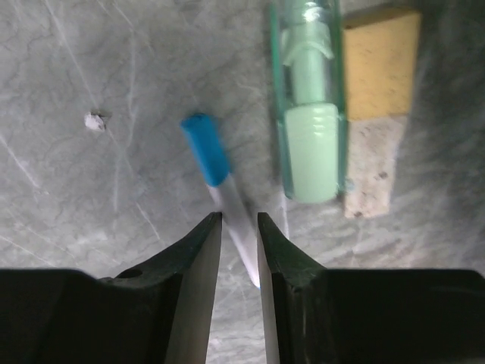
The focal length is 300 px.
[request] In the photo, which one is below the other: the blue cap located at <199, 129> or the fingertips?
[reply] the fingertips
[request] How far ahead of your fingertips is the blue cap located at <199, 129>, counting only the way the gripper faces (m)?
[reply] 0.01
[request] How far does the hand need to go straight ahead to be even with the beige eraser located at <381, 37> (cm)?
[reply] 1
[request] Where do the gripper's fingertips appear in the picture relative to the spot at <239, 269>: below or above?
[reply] above
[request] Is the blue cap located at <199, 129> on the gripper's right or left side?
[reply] left
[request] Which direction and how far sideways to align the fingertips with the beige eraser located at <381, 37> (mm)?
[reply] right by 46
